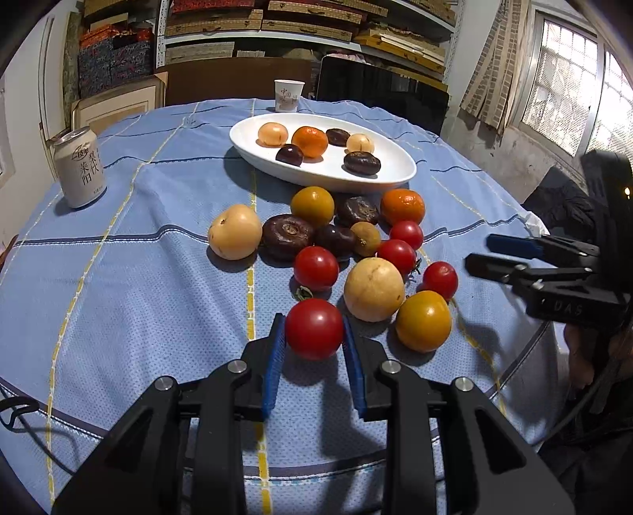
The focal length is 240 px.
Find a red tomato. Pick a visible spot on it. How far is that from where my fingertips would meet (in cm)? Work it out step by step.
Where the fingertips would meet: at (312, 324), depth ≈ 13.1 cm
Red tomato: at (315, 337), depth ≈ 10.7 cm
Ahead = object depth − fingertip depth = 10.7 − 13.1 = -2.4 cm
Right of the fingertips ≈ 0.1 cm
Down from the fingertips ≈ 0.0 cm
Straight-line distance = √(ahead² + right² + down²) = √((-2.4)² + 0.1² + 0.0²) = 2.4 cm
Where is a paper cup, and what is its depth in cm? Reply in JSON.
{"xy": [289, 95], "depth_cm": 47.4}
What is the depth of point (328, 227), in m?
0.177
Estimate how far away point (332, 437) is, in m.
0.101
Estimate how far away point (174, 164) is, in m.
0.271
